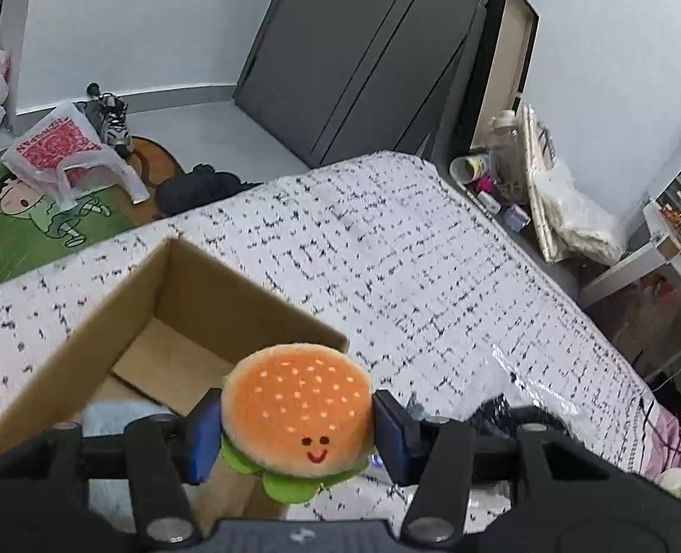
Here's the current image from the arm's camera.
Determine whether the plush hamburger seen at (297, 415) is located at a distance greater than 54 mm from the camera.
yep
Checking: how far is the open cardboard box seen at (162, 325) from the plush hamburger seen at (297, 415)? (Unit: mm) Number only.
268
Which is closer to the camera if you compare the dark door seen at (366, 26) and the open cardboard box seen at (162, 325)?
open cardboard box
Using depth, how far is the surface at (257, 371) from the dark door seen at (366, 26)? (Unit: mm) Number only.
1431
Which is closer to where the photo was taken from, the surface at (165, 383) or the surface at (257, 371)?
surface at (257, 371)
